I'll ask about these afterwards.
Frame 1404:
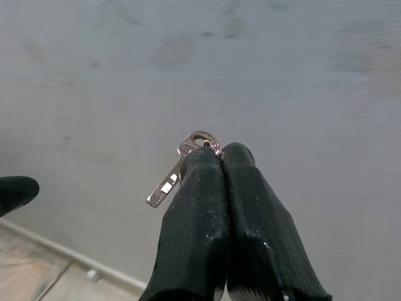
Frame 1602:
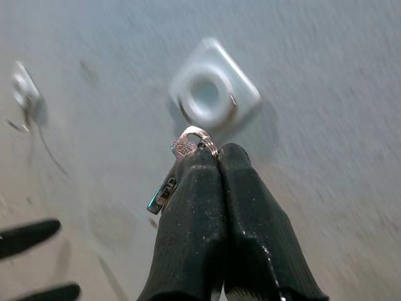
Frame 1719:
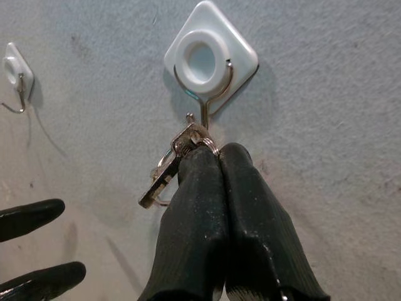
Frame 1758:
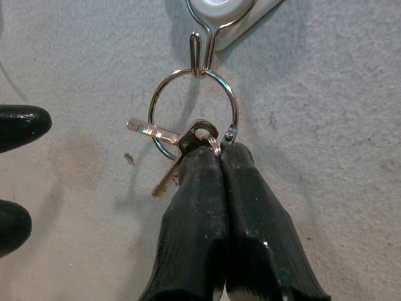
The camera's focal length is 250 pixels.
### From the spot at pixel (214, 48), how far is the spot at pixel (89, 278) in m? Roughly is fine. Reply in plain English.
The distance separating the spot at pixel (214, 48) and the spot at pixel (89, 278) is roughly 0.26 m.

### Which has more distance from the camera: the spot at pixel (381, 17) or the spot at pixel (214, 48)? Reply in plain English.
Measured from the camera, the farther of the spot at pixel (214, 48) and the spot at pixel (381, 17) is the spot at pixel (214, 48).

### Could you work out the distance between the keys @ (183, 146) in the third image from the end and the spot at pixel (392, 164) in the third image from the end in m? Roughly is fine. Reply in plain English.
distance from the keys @ (183, 146) in the third image from the end to the spot at pixel (392, 164) in the third image from the end is roughly 0.09 m

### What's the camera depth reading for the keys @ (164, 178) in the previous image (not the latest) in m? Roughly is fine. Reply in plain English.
The distance between the lens and the keys @ (164, 178) in the previous image (not the latest) is 0.11 m.

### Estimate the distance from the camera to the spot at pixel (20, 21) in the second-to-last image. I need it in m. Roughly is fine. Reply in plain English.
The scene depth at the spot at pixel (20, 21) in the second-to-last image is 0.24 m.

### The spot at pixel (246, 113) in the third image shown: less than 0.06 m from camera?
no

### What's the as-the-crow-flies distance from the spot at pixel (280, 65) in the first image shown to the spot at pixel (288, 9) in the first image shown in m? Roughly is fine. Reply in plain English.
The vector from the spot at pixel (280, 65) in the first image shown to the spot at pixel (288, 9) in the first image shown has a length of 0.07 m.

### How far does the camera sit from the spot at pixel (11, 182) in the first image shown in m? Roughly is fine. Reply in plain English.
The camera is separated from the spot at pixel (11, 182) in the first image shown by 0.18 m.

